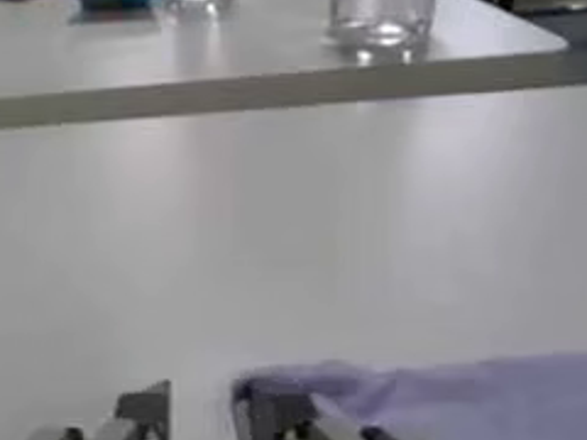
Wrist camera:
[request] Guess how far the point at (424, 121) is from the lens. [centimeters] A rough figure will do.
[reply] 42cm
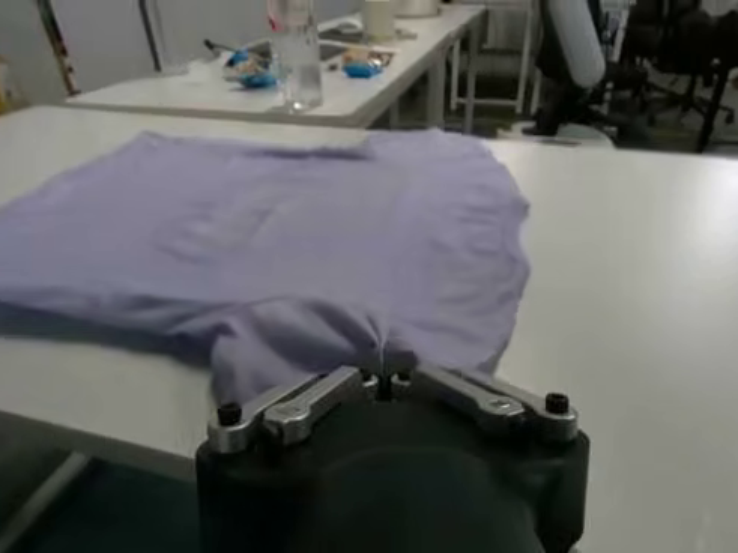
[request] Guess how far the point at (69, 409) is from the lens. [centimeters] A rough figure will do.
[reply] 31cm
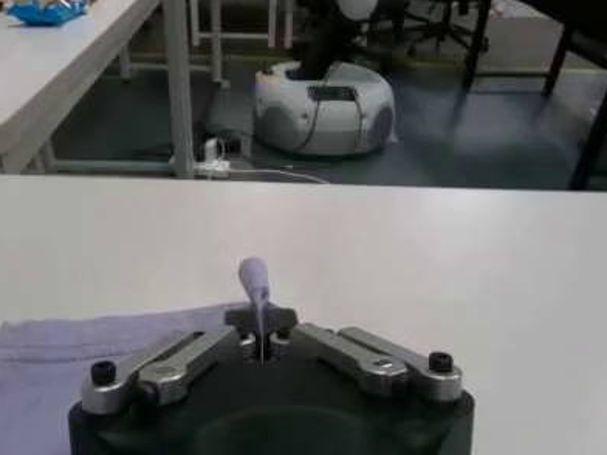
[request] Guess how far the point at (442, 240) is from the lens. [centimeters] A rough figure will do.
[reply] 28cm
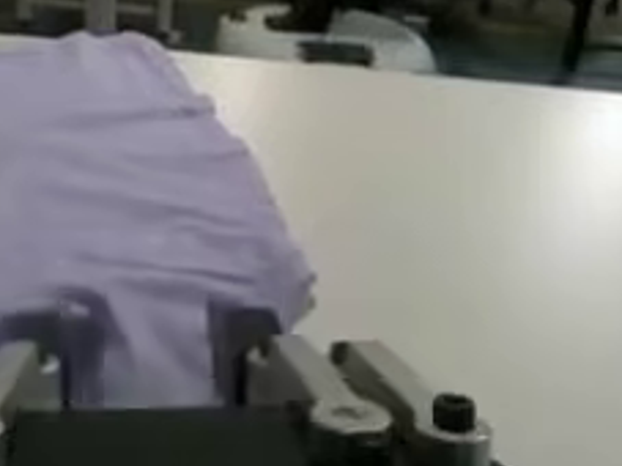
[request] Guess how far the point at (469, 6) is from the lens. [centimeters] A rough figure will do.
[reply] 364cm
